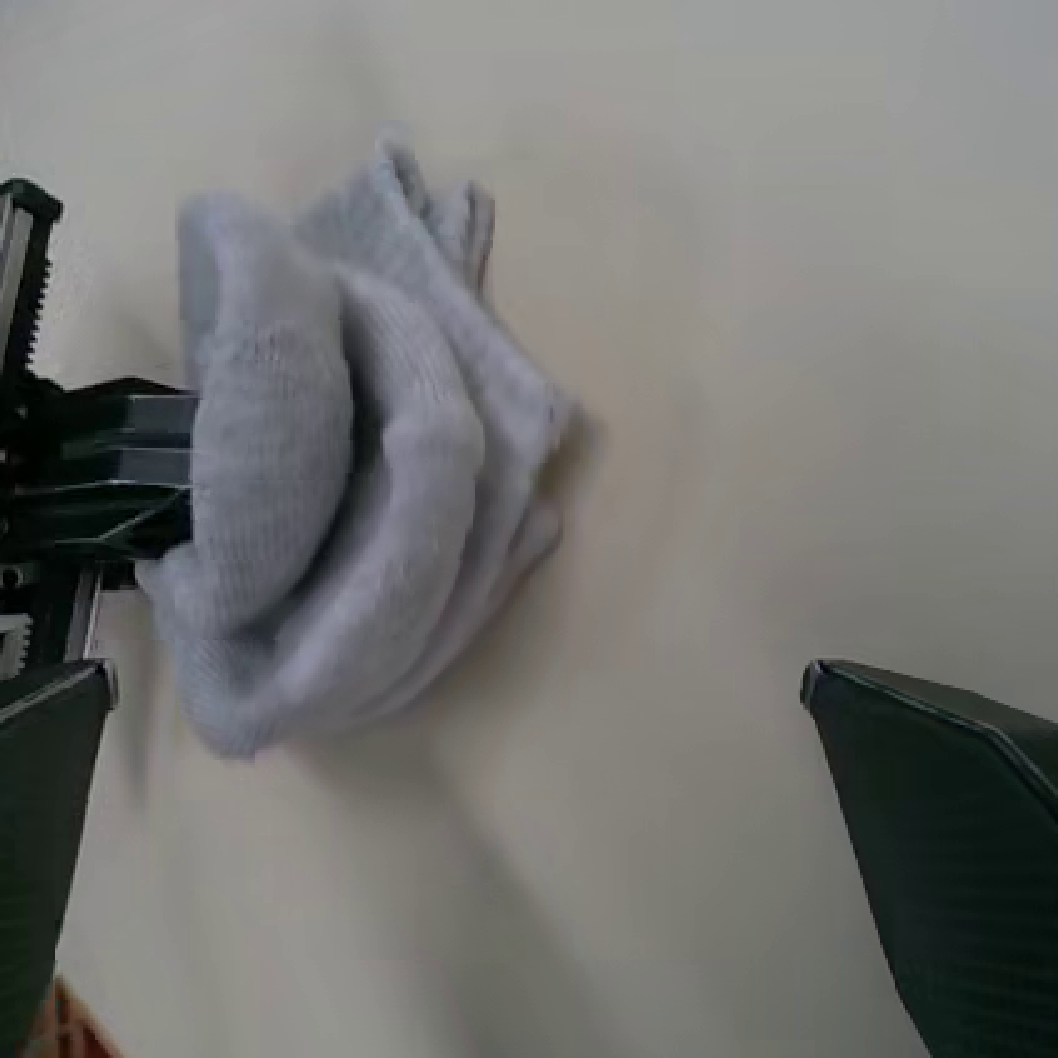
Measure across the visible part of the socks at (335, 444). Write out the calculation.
Actual size ≈ 5.6 cm
Endpoints: (193, 486), (551, 382)
Apparent size = √((551 - 193)² + (486 - 382)²) = 373 px
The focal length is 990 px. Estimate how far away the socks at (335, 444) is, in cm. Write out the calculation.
Distance = focal length · actual size / apparent size = 990 · 5.6 / 373 = 14.9 cm
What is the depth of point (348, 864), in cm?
18.0
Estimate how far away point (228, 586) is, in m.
0.148
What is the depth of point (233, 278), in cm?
14.2
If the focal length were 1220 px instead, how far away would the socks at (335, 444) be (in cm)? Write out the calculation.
Distance = focal length · actual size / apparent size = 1220 · 5.6 / 373 = 18.3 cm
